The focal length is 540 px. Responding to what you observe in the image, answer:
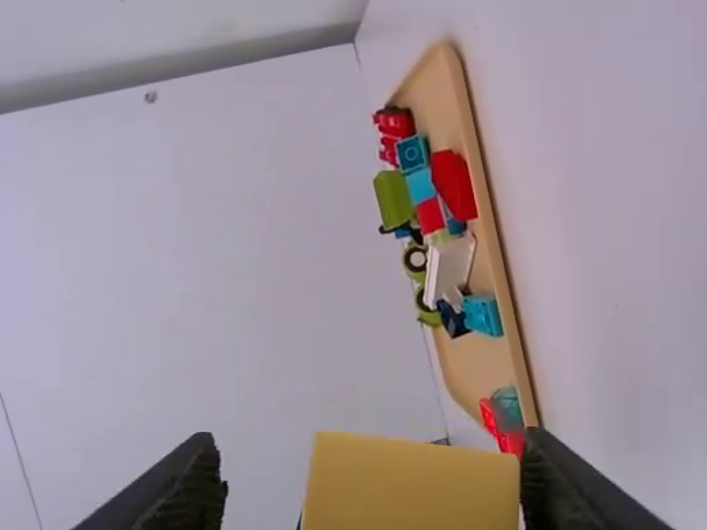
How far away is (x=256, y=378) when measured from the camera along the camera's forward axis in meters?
0.791

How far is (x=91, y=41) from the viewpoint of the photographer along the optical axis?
25.50 inches

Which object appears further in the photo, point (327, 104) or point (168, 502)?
point (327, 104)

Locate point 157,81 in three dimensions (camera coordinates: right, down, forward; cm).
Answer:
(-28.7, -27.0, 78.7)

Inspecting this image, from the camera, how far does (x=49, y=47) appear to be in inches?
25.19

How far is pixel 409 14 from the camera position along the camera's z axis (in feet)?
1.709

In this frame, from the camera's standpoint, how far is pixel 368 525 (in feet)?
0.269

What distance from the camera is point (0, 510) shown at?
76.2 cm

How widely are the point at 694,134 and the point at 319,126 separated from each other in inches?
24.76

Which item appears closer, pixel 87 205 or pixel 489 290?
pixel 489 290

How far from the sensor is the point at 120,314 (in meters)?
0.770

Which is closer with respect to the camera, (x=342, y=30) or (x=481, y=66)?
(x=481, y=66)

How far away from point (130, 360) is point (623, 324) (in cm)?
67.9

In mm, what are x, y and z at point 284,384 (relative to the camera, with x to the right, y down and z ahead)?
(-103, 178, 796)

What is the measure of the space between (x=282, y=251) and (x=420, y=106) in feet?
1.091

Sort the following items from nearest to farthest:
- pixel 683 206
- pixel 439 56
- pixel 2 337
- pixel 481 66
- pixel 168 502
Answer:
pixel 168 502 → pixel 683 206 → pixel 481 66 → pixel 439 56 → pixel 2 337

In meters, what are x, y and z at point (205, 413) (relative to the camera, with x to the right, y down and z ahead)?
(-0.217, 0.217, 0.785)

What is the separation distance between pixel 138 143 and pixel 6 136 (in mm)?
177

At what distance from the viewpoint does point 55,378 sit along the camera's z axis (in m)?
0.763

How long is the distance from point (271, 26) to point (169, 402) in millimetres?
545

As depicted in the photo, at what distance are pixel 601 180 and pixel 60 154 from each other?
28.74 inches

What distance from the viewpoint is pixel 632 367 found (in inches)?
11.77

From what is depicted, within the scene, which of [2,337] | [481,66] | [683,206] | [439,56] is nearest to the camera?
[683,206]
